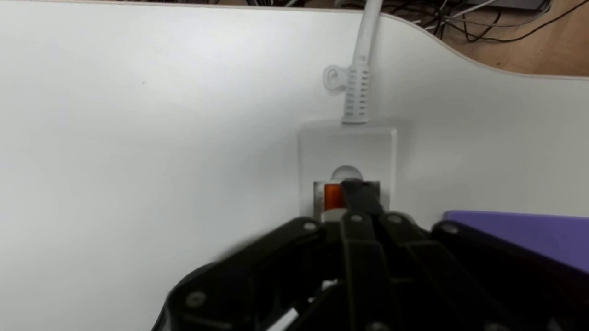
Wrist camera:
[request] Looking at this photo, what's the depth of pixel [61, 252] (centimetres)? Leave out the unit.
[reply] 23.7
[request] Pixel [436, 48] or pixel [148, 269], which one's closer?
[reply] pixel [436, 48]
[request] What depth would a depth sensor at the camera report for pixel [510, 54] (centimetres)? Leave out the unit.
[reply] 85.1
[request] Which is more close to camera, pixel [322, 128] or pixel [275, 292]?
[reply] pixel [275, 292]
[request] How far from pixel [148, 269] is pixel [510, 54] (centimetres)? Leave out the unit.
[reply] 95.7
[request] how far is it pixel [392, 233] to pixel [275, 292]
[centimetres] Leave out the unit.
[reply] 4.5
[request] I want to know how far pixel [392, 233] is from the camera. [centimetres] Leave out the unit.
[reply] 11.9
